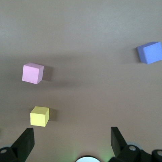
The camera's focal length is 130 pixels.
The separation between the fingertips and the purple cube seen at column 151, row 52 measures 403 millimetres.
